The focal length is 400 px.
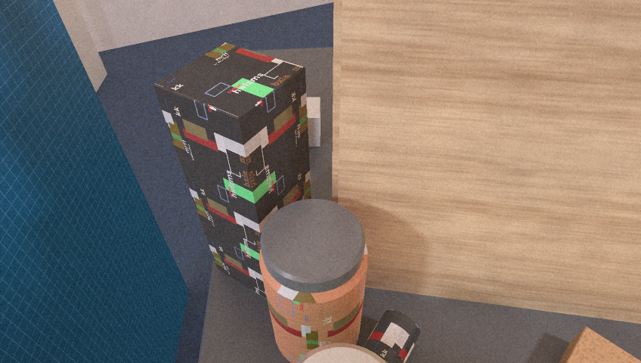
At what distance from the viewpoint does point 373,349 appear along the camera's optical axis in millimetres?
305

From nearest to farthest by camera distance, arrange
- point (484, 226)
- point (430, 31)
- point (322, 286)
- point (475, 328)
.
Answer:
point (430, 31) < point (322, 286) < point (484, 226) < point (475, 328)

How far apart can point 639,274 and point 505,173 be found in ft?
0.499

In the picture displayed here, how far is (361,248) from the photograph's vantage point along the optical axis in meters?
0.248

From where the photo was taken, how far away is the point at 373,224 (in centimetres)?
31.3

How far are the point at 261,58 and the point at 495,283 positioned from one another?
0.263 m

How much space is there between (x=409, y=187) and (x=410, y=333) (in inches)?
4.77

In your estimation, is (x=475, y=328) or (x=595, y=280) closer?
(x=595, y=280)

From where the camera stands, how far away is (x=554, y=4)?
0.605ft

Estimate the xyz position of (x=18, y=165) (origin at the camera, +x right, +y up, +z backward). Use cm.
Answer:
(-41.2, 2.1, -55.0)

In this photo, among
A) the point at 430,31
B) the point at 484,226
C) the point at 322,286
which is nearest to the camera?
the point at 430,31

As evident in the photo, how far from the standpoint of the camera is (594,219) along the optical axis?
27.3 centimetres

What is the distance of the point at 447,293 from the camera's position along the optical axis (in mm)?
364

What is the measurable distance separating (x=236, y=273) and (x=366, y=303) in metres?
0.123

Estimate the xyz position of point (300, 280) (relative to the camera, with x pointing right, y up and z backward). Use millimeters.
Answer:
(-12, -57, -234)

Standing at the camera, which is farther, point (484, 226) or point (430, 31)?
point (484, 226)

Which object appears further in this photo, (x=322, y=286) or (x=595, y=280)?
(x=595, y=280)

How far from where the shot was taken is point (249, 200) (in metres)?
0.273

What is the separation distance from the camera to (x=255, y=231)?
11.67 inches

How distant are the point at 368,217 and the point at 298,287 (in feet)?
0.303

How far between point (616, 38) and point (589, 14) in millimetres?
19

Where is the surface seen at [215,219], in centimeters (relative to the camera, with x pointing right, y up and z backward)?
(-8.4, -3.1, -32.3)

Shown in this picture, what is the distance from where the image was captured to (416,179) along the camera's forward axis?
0.273m
